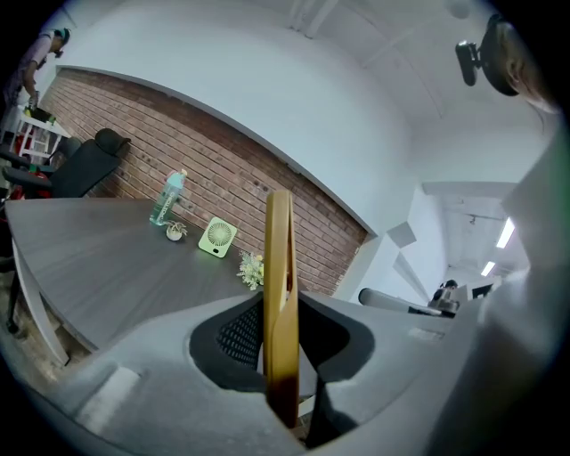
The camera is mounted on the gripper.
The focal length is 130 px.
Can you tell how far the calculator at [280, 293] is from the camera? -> About 3.4 inches
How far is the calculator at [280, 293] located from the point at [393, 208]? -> About 57.8 inches
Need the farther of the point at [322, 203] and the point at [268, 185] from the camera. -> The point at [322, 203]
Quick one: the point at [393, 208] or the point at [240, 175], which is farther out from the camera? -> The point at [393, 208]
